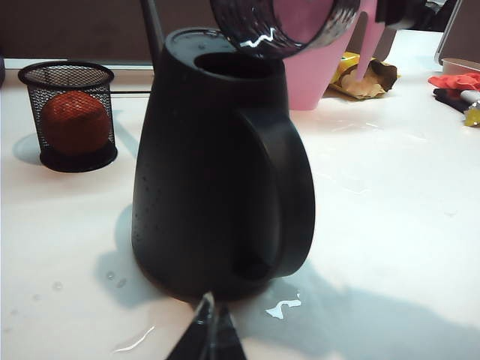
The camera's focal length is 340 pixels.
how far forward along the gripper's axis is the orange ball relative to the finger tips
27.6 centimeters
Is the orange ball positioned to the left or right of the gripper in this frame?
left
